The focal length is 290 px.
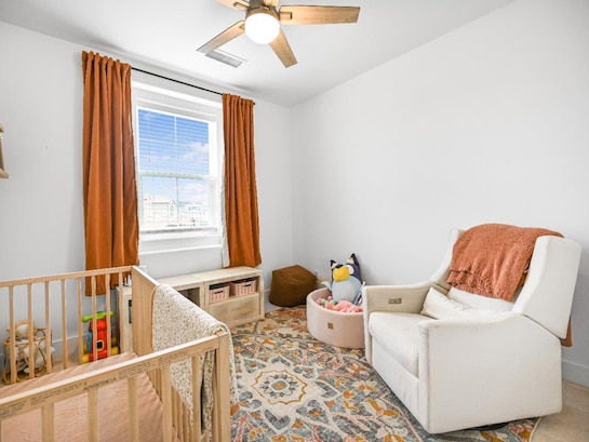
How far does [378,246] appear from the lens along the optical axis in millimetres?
2915

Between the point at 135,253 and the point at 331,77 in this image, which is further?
the point at 331,77

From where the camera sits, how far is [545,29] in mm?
1886

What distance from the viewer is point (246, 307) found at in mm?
2894

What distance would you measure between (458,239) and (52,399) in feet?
7.35

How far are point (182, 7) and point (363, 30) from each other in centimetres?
133

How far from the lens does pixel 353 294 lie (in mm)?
2750

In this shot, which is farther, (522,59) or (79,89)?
(79,89)

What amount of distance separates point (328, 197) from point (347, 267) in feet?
3.11

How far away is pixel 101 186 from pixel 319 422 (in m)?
2.32

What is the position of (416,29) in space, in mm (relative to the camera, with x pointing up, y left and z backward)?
(1488, -949, -2263)

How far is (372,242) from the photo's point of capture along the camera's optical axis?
298 cm

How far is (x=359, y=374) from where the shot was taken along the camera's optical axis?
1.95m

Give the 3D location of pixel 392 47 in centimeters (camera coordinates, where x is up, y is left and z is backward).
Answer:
(150, -84, -250)

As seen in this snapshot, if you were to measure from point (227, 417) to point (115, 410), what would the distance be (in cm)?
54

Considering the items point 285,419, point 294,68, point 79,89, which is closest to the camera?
point 285,419

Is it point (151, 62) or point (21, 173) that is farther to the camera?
point (151, 62)

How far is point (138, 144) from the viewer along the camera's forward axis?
9.12 feet

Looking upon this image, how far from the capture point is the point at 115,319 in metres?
2.39

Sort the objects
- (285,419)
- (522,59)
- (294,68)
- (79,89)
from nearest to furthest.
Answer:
(285,419)
(522,59)
(79,89)
(294,68)

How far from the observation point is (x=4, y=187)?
6.73ft

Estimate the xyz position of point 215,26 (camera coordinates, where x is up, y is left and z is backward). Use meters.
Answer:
(1.47, 0.60, -2.17)

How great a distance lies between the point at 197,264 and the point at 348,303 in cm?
161
